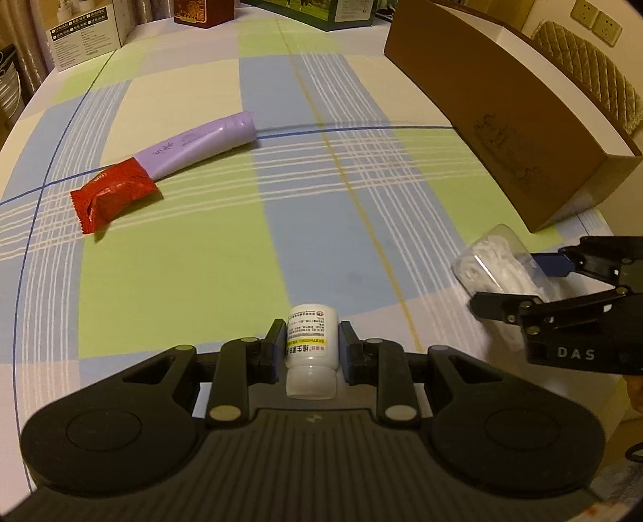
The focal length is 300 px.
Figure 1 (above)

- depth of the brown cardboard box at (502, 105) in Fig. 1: 22.4 cm.
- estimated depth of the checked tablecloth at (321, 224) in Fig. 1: 21.4 cm.
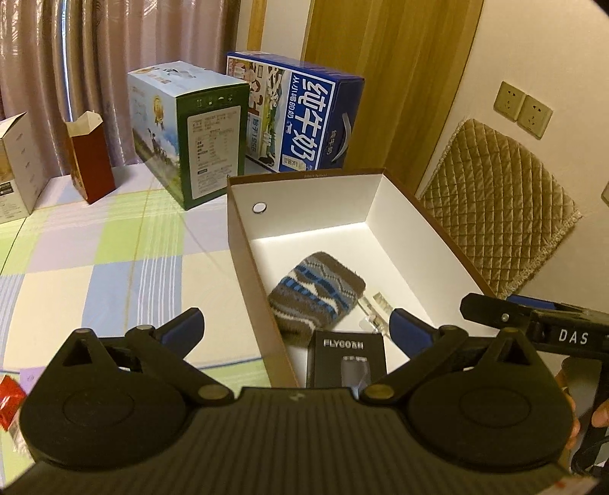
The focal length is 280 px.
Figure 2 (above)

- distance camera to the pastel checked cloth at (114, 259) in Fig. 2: 36.4 cm.
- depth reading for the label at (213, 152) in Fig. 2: 42.5 cm.
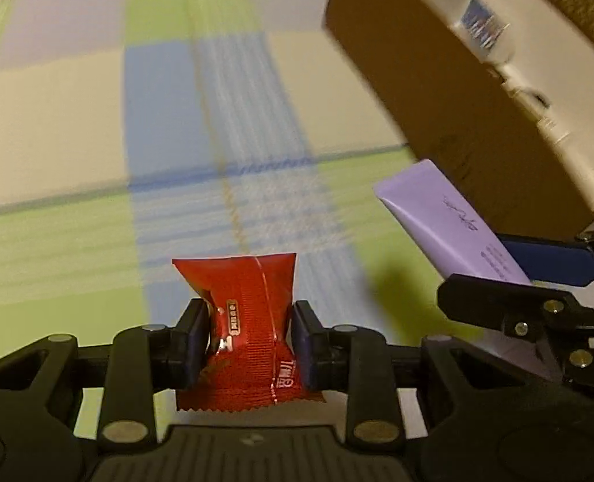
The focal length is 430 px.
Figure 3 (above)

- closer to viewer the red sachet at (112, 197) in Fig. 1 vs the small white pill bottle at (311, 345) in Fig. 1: The small white pill bottle.
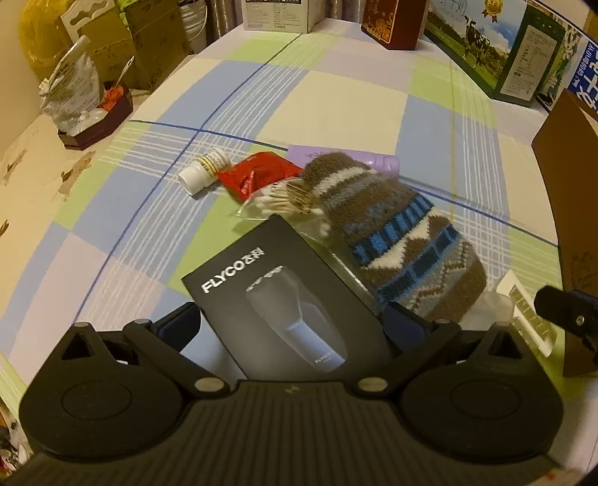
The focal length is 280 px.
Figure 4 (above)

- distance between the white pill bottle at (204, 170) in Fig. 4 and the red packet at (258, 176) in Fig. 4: 5.3 cm.
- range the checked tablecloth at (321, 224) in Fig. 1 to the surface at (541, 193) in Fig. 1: 20.8 cm.
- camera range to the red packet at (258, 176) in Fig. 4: 22.6 cm.
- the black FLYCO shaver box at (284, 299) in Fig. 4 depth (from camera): 15.7 cm.
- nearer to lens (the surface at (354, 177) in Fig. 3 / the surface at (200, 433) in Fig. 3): The surface at (200, 433) in Fig. 3.
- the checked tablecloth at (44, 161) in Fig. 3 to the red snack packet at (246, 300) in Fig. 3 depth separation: 14.1 cm.
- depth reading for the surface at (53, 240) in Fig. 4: 22.6 cm.
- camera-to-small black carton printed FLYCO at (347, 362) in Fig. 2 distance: 27.3 cm.
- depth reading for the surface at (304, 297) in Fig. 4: 15.7 cm.
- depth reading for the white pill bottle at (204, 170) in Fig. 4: 23.7 cm.
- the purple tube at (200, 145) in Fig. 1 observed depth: 22.1 cm.
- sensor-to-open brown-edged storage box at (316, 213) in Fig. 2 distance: 44.0 cm.
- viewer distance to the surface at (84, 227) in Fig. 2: 39.2 cm.
